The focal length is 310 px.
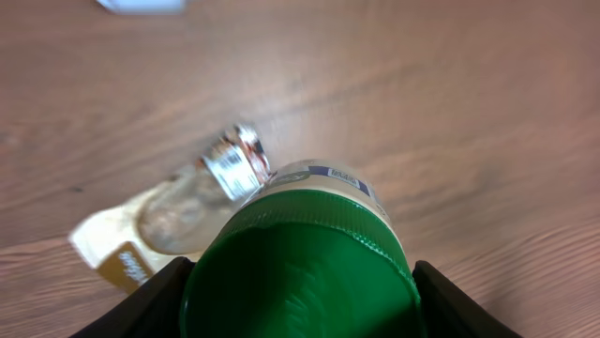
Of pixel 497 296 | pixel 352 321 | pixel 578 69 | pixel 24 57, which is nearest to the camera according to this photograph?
pixel 352 321

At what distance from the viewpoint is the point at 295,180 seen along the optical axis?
0.297 ft

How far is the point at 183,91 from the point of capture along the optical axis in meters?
0.360

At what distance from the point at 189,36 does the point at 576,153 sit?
0.606 m

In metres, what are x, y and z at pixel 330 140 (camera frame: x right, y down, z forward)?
(0.038, -0.039, 0.398)

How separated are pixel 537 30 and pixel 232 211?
54.2cm

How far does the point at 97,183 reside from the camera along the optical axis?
0.338m

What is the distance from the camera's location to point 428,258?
42.5 cm

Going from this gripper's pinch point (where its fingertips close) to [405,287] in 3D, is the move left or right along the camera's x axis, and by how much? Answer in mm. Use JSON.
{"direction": "right", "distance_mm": 24}

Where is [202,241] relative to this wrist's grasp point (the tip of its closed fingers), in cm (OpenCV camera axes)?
(-11.7, 5.1, 26.5)

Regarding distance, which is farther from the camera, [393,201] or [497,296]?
[497,296]

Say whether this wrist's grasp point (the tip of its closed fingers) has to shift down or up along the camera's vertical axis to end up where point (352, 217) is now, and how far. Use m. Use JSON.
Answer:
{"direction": "up", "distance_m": 0.022}

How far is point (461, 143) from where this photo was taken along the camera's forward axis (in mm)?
441

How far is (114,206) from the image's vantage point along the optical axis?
0.342 meters

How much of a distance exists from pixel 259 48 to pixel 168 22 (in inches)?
4.31

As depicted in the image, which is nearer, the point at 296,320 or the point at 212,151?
the point at 296,320

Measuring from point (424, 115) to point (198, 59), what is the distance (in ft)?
1.013

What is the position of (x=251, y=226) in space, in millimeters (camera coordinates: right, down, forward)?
(-11, 12, 67)

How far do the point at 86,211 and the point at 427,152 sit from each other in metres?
0.433

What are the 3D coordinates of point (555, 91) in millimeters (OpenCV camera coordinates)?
(406, -125, 481)

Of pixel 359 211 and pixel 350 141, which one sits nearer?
pixel 359 211

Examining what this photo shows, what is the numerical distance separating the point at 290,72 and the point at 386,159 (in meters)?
0.172

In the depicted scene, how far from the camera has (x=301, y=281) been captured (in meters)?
0.067

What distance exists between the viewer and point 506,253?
0.455m

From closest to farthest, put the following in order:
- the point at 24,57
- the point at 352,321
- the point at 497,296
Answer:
the point at 352,321
the point at 24,57
the point at 497,296

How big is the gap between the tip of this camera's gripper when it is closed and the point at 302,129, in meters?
0.307

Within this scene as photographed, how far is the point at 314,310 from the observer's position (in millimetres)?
68
